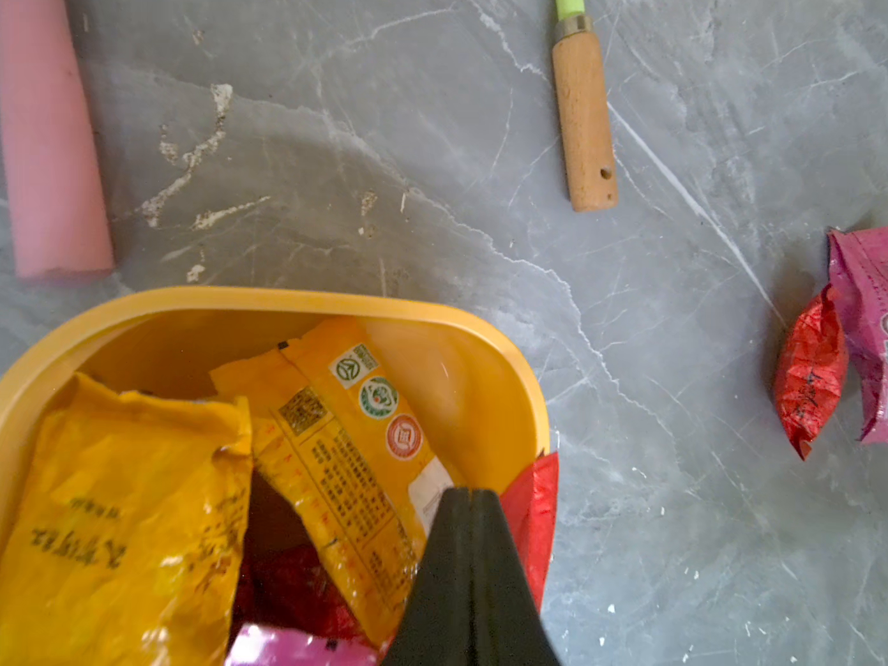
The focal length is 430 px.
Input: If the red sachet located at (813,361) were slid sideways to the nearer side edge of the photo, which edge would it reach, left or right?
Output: Right
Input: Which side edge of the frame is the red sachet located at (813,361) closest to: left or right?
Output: Right
